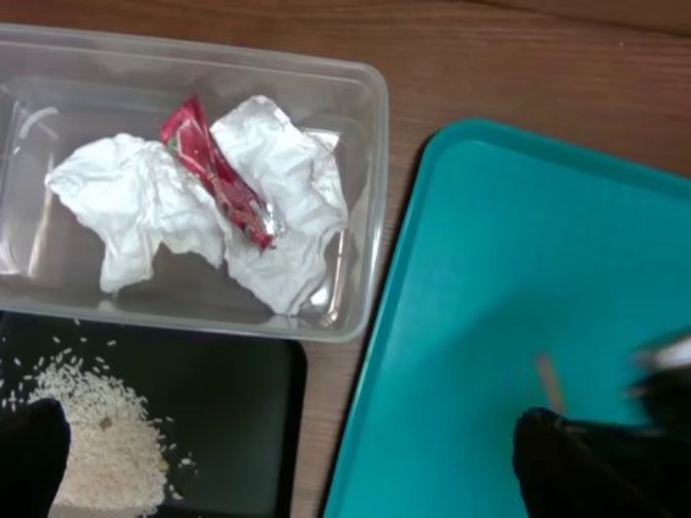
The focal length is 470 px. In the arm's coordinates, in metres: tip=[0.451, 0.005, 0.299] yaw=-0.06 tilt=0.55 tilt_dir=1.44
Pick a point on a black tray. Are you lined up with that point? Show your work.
Black tray: pixel (220, 382)
Where the gripper would land: (276, 341)
Offset right in the picture ≈ -0.046 m
Offset up in the picture ≈ -0.040 m
Picture right, in the arm's axes = (cos(yaw), sin(yaw)) = (cos(-0.06), sin(-0.06)) = (0.998, -0.060)
Picture up, in the arm's axes = (-sin(yaw), cos(yaw)) = (0.060, 0.998)
Move = offset right · picture right + offset up · picture up = -0.046 · (0.998, -0.060) + (-0.040) · (0.060, 0.998) = (-0.048, -0.037) m
Target = tip + move = (0.451, 0.005) + (-0.048, -0.037) = (0.403, -0.032) m
Distance to move = √((-0.048)² + (-0.037)²) = 0.061 m
Lined up (within 0.02 m)? 0.061 ≥ 0.02, so no
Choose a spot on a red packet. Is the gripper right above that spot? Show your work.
Red packet: pixel (184, 131)
Where the gripper would land: (276, 341)
Offset right in the picture ≈ -0.074 m
Offset up in the picture ≈ 0.159 m
Picture right, in the arm's axes = (cos(yaw), sin(yaw)) = (cos(-0.06), sin(-0.06)) = (0.998, -0.060)
Picture up, in the arm's axes = (-sin(yaw), cos(yaw)) = (0.060, 0.998)
Move = offset right · picture right + offset up · picture up = -0.074 · (0.998, -0.060) + 0.159 · (0.060, 0.998) = (-0.064, 0.163) m
Target = tip + move = (0.451, 0.005) + (-0.064, 0.163) = (0.387, 0.168) m
Distance to move = √((-0.064)² + 0.163²) = 0.175 m
Lined up (within 0.02 m)? 0.175 ≥ 0.02, so no
